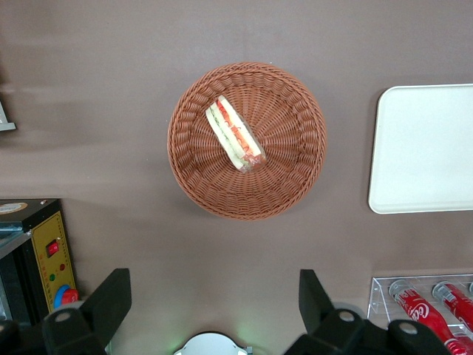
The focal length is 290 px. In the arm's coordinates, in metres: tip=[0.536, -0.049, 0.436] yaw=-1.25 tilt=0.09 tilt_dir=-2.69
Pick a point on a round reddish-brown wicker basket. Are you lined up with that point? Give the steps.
Round reddish-brown wicker basket: at (281, 111)
Where the gripper would land: (228, 152)
Gap right in the picture: about 0.104 m
Gap up in the picture: about 0.080 m
Picture right, in the arm's axes = (cos(yaw), sin(yaw)) = (cos(-1.25), sin(-1.25)) = (0.315, -0.949)
Picture up, in the arm's axes = (-sin(yaw), cos(yaw)) = (0.949, 0.315)
Move = gap right * picture right + gap up * picture up = 0.104 * (0.315, -0.949) + 0.080 * (0.949, 0.315) = (0.109, -0.073) m
Goal = tip + move = (0.536, -0.049) + (0.109, -0.073) = (0.645, -0.122) m
Distance to move = sqrt(0.109^2 + (-0.073)^2) = 0.131 m
Lined up (within 0.02 m)? 0.131 >= 0.02, so no
